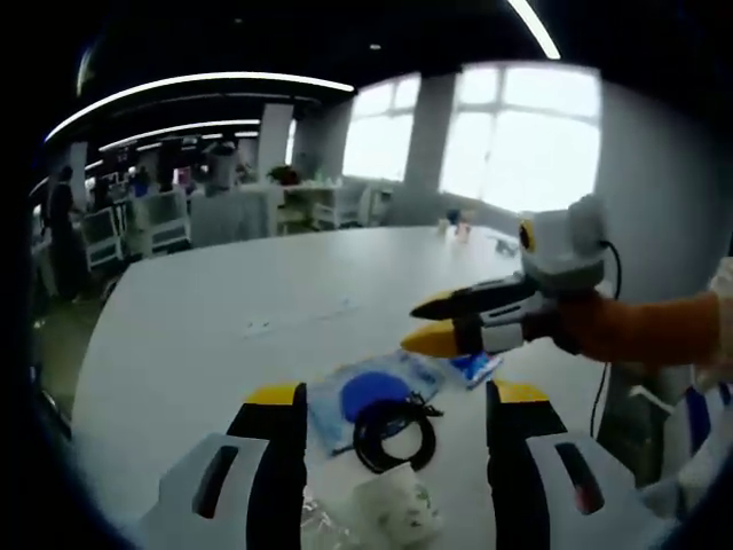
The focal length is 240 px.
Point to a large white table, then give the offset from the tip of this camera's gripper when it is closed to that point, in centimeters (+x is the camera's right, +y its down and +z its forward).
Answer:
[229,309], offset (-35.9, 1.2, 33.6)

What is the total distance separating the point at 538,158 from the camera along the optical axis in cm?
179.1

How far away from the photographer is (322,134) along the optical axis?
14.863 ft

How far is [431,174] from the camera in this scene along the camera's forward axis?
2803mm

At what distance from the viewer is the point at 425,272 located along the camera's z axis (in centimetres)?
81.5

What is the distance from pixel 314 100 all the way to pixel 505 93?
4.027m

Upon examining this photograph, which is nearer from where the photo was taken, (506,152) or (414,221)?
(506,152)

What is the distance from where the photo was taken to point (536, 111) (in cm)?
163.2

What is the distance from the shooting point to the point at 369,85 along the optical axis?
10.558 feet

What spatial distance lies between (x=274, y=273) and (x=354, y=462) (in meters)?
0.562

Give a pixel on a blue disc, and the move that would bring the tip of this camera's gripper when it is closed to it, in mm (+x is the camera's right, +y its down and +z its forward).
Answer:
(369, 393), offset (-28, 114, 209)

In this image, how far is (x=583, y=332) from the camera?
154mm

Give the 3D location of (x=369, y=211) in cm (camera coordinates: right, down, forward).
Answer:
(-26.2, -90.3, 300.7)

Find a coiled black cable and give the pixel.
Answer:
(389, 432)

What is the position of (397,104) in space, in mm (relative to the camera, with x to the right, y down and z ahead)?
(118, -2625, 2907)

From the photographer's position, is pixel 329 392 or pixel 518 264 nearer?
pixel 329 392

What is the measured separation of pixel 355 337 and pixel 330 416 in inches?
7.71

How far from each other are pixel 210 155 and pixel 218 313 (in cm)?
234.3

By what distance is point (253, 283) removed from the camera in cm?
57.9

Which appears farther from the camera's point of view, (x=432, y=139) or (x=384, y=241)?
(x=432, y=139)
